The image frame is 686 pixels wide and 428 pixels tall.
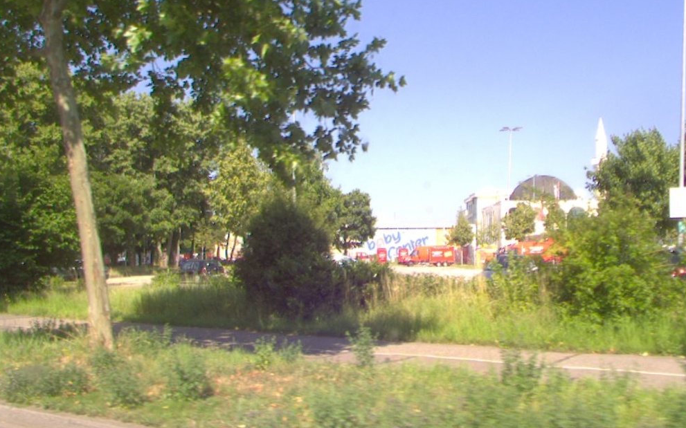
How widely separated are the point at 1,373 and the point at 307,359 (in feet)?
12.9

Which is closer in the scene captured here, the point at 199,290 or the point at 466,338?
the point at 466,338

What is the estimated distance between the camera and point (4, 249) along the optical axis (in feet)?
81.5

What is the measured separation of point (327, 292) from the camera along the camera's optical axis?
53.8ft

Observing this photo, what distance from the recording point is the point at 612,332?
11501mm

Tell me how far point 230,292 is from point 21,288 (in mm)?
11454

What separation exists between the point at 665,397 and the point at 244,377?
473 cm

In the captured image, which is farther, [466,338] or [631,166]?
[631,166]

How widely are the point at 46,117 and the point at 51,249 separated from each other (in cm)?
4237

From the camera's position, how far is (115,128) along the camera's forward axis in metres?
68.7

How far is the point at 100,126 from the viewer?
227 feet

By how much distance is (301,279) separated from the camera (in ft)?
54.0

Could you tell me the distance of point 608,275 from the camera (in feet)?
39.6

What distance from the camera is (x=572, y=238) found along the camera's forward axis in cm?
1323

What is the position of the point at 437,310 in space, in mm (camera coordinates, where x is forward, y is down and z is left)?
(13845, 1925, -1965)

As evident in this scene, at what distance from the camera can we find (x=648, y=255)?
12.5m

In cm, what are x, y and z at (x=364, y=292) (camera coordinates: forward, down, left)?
(1630, 184, -52)

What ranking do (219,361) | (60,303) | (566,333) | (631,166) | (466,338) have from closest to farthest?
1. (219,361)
2. (566,333)
3. (466,338)
4. (60,303)
5. (631,166)

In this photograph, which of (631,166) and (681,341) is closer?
(681,341)

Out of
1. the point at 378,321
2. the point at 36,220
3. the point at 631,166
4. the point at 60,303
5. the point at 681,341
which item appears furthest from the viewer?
the point at 631,166

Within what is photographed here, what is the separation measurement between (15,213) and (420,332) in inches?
696

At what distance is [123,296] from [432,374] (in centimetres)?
1467

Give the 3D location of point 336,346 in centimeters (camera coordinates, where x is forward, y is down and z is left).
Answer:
(1267, 240, 13)
